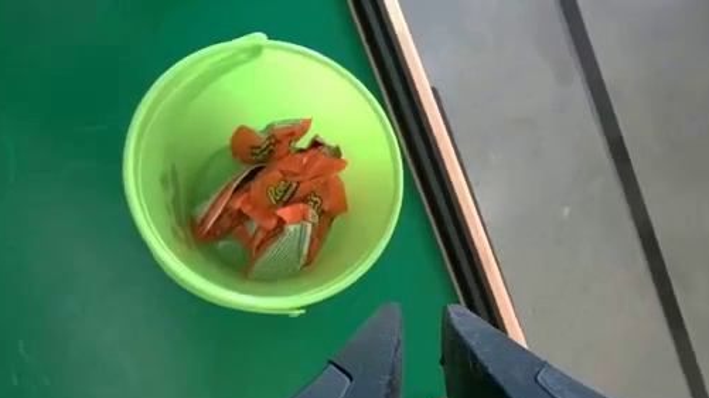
My fingers reach the lime green basket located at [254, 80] once I move 0.09 m left, 0.06 m up and 0.20 m forward.
